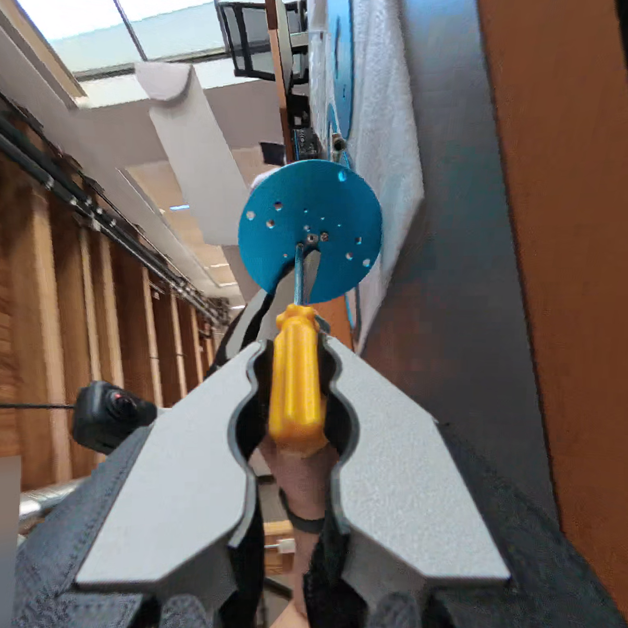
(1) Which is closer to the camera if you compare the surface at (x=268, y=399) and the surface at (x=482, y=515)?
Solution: The surface at (x=482, y=515).
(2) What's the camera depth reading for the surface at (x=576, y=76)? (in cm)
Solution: Roughly 11.0 centimetres.
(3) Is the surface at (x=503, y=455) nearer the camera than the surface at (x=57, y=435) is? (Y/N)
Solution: Y.
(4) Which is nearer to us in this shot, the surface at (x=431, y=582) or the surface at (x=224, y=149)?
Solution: The surface at (x=431, y=582).
